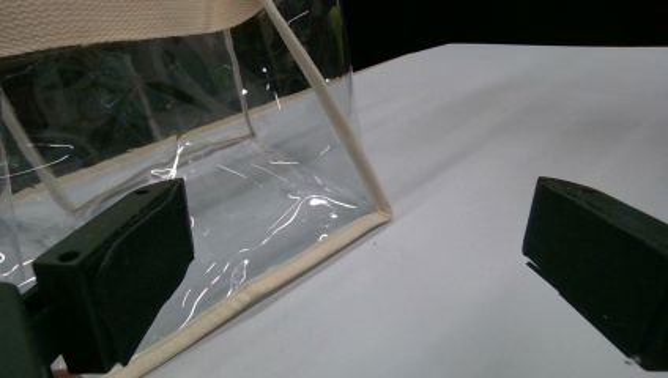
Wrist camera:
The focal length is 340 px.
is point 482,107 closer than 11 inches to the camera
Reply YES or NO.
NO
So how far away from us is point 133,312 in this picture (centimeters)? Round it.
around 7 centimeters
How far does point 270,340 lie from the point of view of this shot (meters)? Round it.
around 0.17 meters
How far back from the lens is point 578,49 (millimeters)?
around 552 millimeters
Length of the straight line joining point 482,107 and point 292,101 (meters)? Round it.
around 0.27 meters
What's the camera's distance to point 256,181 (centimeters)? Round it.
around 31 centimeters
